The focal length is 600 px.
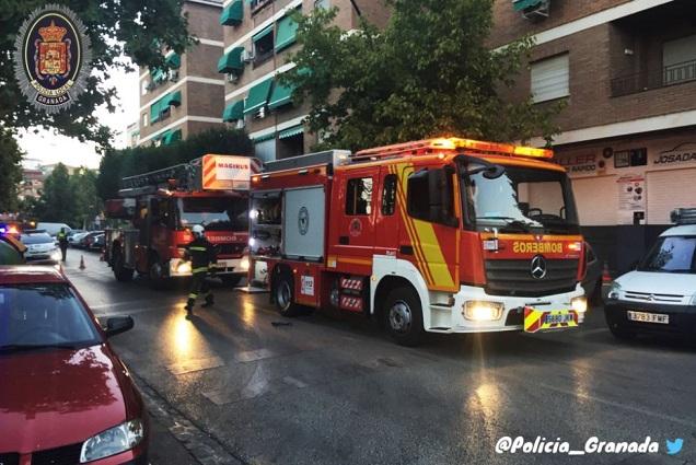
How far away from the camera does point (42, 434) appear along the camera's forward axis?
10.4 ft

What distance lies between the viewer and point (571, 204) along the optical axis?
27.8ft

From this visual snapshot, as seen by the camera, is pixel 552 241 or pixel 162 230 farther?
pixel 162 230

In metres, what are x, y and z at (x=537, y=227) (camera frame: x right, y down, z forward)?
(2.44, -0.07, 7.77)

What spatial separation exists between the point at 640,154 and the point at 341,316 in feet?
31.9

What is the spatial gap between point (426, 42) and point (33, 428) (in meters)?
11.7

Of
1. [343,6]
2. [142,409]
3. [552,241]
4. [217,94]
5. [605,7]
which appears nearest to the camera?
[142,409]

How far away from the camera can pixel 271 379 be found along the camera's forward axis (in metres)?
6.77

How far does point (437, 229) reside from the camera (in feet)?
25.2

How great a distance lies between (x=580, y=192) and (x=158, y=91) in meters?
39.9

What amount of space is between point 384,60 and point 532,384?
9146 millimetres

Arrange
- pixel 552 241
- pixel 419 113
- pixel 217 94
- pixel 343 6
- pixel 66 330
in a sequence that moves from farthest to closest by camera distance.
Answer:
pixel 217 94 > pixel 343 6 > pixel 419 113 > pixel 552 241 > pixel 66 330

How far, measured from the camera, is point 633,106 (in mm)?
14930

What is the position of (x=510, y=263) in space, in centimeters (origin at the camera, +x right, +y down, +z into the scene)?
(200, 38, 743)

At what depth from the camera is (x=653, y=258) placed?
30.8 ft

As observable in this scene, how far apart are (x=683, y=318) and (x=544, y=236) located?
2.14 meters

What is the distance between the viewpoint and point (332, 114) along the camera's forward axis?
50.8 feet

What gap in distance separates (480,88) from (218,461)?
11.3m

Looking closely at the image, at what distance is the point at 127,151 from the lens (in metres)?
38.7

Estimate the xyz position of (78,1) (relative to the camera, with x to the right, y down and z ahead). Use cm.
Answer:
(-481, -412, 1077)

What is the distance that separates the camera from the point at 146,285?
1695cm

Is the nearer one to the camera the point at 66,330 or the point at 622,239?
the point at 66,330

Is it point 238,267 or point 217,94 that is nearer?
point 238,267
